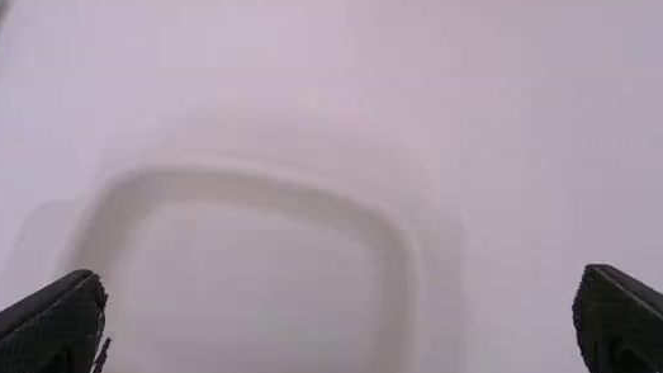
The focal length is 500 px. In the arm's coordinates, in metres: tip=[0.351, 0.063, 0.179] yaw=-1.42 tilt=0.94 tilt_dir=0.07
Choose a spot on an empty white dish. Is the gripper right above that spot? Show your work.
Empty white dish: pixel (251, 286)
Spot straight below the gripper: (307, 347)
Gap right in the image ≈ -0.034 m
Gap up in the image ≈ 0.034 m
Image right, in the arm's axes = (cos(yaw), sin(yaw)) = (cos(-1.42), sin(-1.42)) = (0.150, -0.989)
Image up, in the arm's axes = (-sin(yaw), cos(yaw)) = (0.989, 0.150)
Move = gap right · image right + gap up · image up = -0.034 · (0.150, -0.989) + 0.034 · (0.989, 0.150) = (0.029, 0.039) m
Target = tip + move = (0.351, 0.063) + (0.029, 0.039) = (0.380, 0.102) m
Length of the move = √(0.029² + 0.039²) = 0.049 m
Lined up (within 0.02 m)? 0.049 ≥ 0.02, so no
